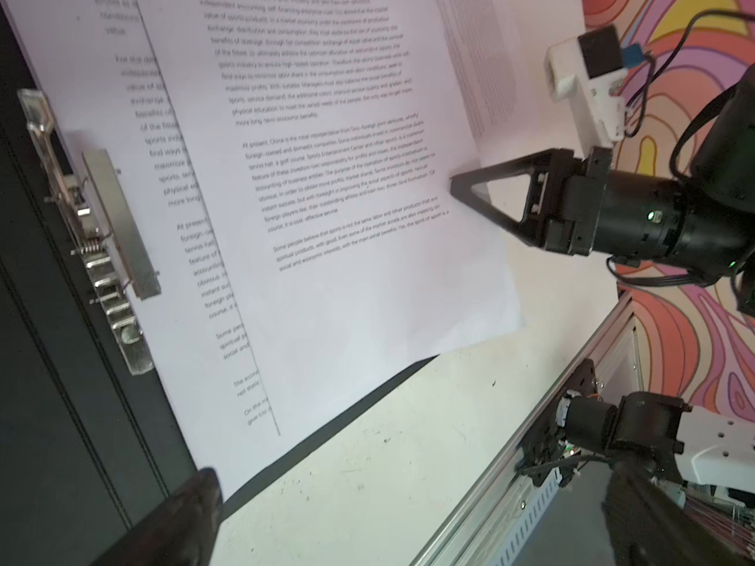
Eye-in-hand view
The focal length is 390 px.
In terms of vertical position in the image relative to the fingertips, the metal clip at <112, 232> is further up.
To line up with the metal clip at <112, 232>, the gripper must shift left.
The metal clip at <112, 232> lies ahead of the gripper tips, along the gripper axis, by 5 inches.
